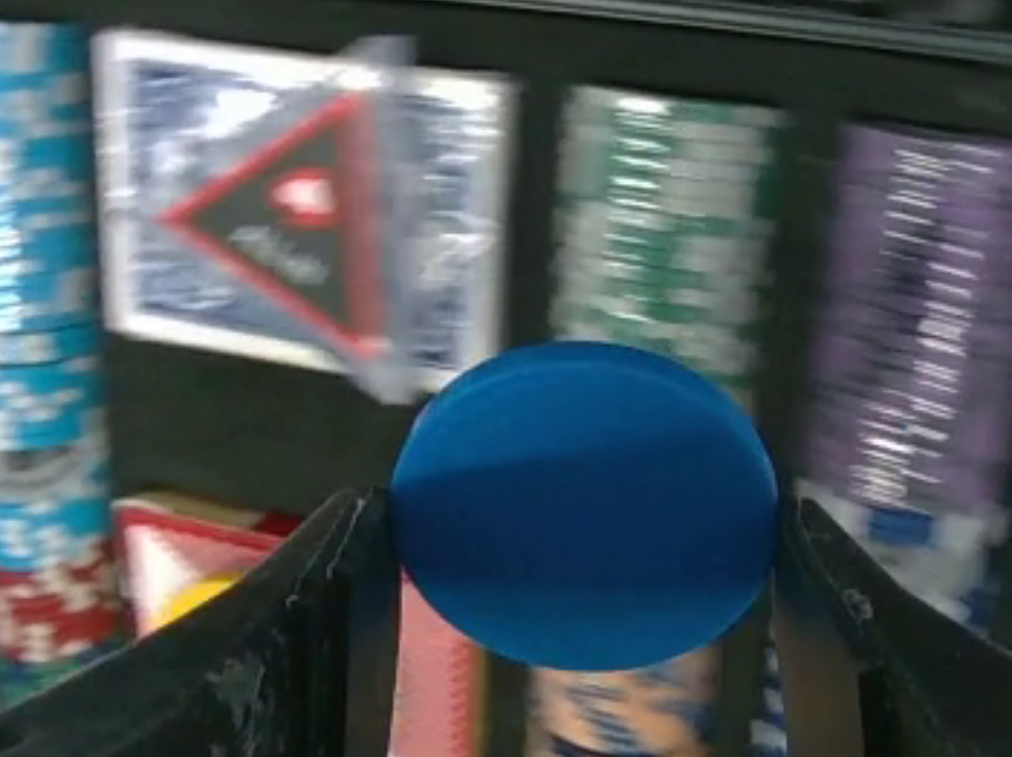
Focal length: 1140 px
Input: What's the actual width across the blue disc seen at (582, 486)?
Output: 0.047 metres
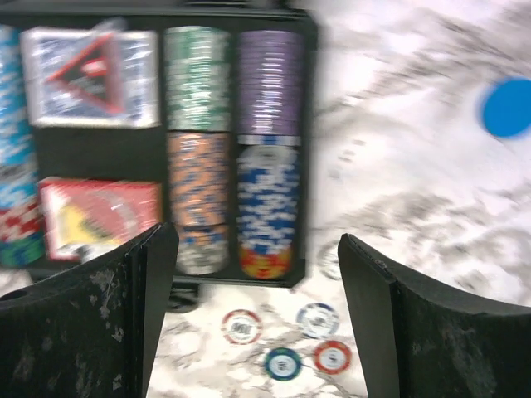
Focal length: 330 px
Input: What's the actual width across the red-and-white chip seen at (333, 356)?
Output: 0.039 metres
